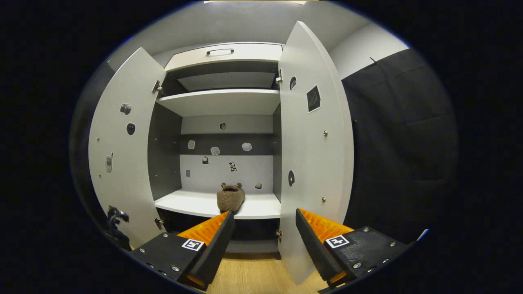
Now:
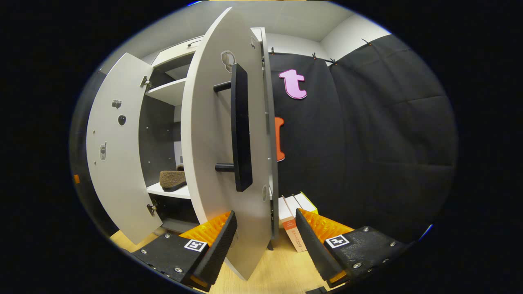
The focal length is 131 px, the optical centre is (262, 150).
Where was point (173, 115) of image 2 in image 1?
[180, 127]
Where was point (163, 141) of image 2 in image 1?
[170, 153]
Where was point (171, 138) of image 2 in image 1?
[178, 151]
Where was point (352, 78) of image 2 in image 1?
[355, 99]
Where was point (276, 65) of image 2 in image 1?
hidden
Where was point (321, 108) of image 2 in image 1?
hidden
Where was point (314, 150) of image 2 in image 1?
hidden
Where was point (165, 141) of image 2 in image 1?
[171, 154]
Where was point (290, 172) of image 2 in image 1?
hidden
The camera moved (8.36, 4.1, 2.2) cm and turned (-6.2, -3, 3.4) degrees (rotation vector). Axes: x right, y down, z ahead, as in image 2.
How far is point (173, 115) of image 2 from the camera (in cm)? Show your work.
Same point in image 1: (180, 127)
Lens distortion: too large to triangulate
Estimated depth ≈ 60.9 cm
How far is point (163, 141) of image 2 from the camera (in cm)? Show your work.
Same point in image 1: (170, 153)
Lens distortion: too large to triangulate
Estimated depth ≈ 53.7 cm
